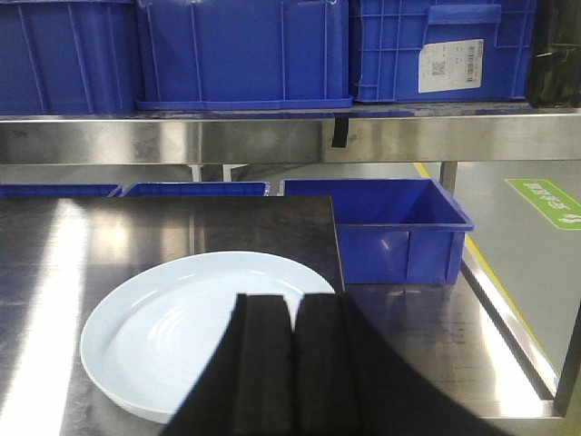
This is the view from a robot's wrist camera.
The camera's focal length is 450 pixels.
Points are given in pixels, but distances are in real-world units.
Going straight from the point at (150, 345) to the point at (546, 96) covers 63 cm.
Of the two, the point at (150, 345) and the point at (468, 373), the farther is the point at (468, 373).
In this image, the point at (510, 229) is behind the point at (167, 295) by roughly 168 cm.
